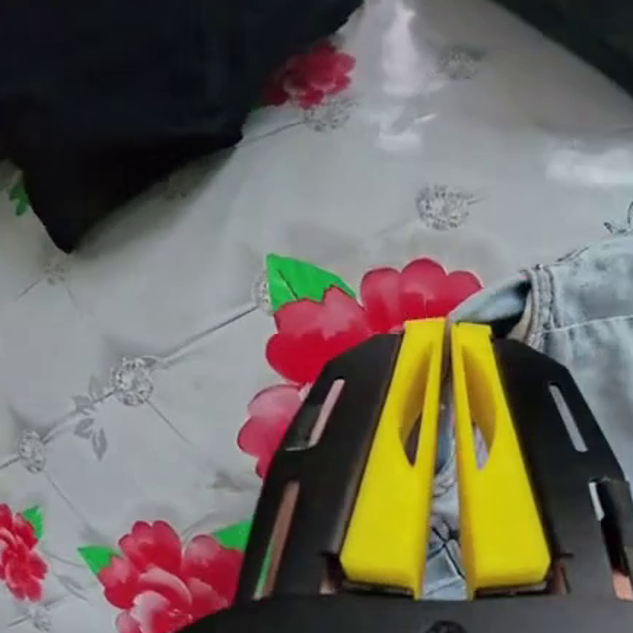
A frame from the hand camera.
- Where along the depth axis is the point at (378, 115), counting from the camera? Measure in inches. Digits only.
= 10.6
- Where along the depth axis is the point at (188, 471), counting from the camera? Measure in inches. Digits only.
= 9.6
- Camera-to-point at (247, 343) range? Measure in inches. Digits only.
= 9.9
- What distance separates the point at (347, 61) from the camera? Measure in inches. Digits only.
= 11.1
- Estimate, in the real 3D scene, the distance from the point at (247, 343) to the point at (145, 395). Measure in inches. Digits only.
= 3.0
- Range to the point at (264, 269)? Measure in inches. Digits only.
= 10.2
